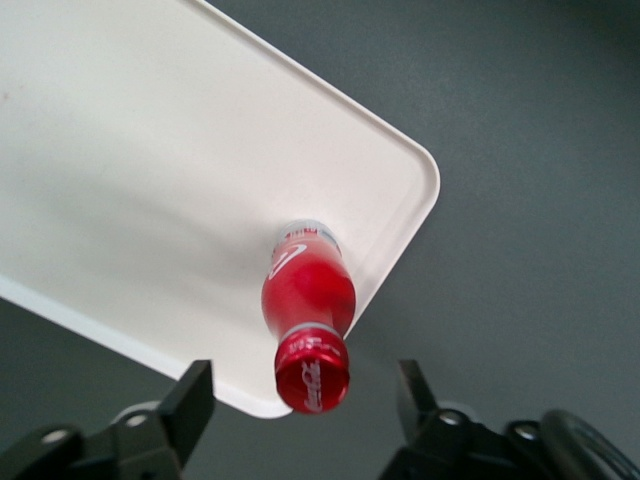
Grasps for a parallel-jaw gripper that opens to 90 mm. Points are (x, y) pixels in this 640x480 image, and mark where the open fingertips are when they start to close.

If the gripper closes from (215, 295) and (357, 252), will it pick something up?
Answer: No

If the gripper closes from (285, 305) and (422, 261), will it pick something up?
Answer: No

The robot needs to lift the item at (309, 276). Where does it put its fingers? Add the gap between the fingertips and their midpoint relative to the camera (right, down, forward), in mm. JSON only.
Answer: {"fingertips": [[250, 337], [362, 318]], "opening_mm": 51, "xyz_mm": [-8, 40, 175]}

